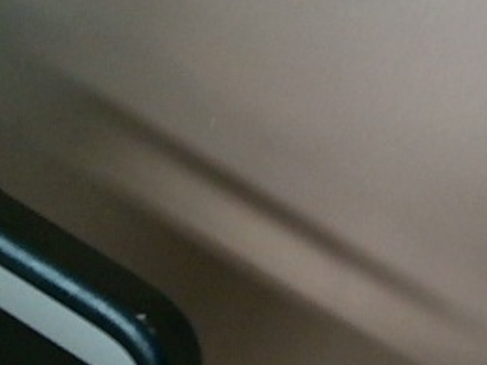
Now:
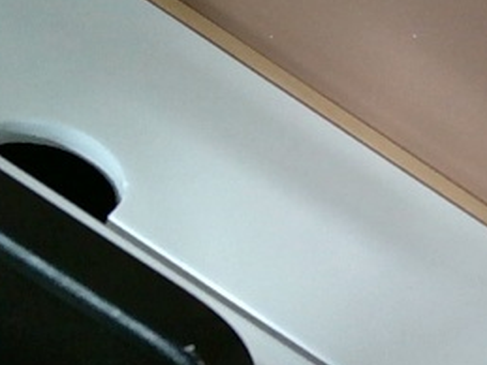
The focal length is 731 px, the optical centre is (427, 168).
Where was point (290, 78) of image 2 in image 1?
out of view
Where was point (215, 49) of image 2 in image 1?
hidden
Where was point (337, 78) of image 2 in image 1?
out of view
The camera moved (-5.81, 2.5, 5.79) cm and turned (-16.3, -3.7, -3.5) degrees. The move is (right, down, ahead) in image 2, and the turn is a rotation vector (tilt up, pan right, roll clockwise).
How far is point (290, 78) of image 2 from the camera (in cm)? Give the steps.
In image 1: out of view, so can't triangulate
Depth by eye ≈ 28.5 cm
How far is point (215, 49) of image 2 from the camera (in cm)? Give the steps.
In image 1: hidden, so can't triangulate
Depth by eye ≈ 27.5 cm
